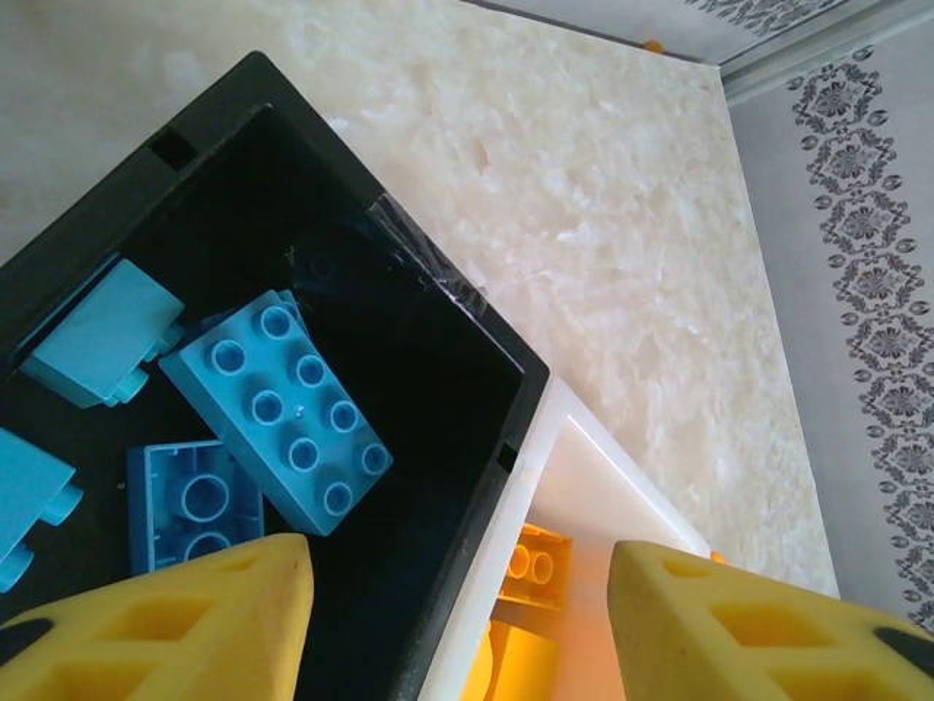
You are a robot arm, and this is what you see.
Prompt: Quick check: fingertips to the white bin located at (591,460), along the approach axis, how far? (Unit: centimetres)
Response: I'd say 9.4 cm.

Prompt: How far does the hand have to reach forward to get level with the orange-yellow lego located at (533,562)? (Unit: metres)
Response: About 0.111 m, forward only.

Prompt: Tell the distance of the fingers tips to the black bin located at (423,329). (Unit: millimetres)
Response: 93 mm in a straight line.

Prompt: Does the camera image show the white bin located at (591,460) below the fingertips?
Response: No.

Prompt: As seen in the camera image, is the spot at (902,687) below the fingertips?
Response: Yes.

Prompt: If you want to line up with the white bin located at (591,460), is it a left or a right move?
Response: I'm going with right.

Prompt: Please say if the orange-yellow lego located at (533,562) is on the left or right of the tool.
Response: Right, judging by the image.

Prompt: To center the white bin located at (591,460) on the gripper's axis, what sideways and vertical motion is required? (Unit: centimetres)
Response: The alignment correction needed for the white bin located at (591,460) in the gripper's frame is 4.5 cm right and 4.8 cm down.

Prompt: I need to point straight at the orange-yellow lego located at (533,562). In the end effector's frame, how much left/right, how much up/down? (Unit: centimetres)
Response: The gripper should go 3.1 cm right and 11.3 cm down.

